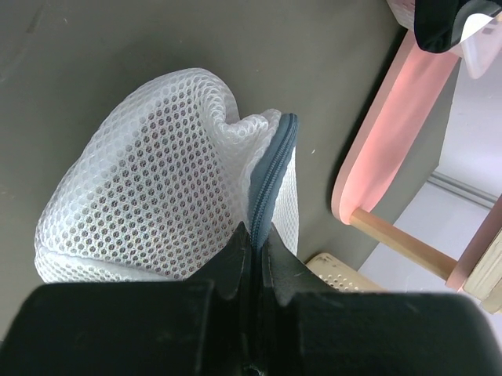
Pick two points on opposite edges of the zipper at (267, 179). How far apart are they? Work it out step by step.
True size ≈ 1.2 cm
Edge pixels: (251, 175), (281, 183)
Size in pixels = √((281 - 251)² + (183 - 175)²) = 31 px
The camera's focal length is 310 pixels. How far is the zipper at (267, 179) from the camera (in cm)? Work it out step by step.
Depth = focal length × true size / size in pixels = 310 × 1.2 / 31 = 12.0 cm
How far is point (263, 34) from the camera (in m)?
0.23
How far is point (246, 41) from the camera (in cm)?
22.7
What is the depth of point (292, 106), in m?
0.30
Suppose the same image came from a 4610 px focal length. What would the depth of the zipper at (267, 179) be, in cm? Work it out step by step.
Depth = focal length × true size / size in pixels = 4610 × 1.2 / 31 = 178.5 cm
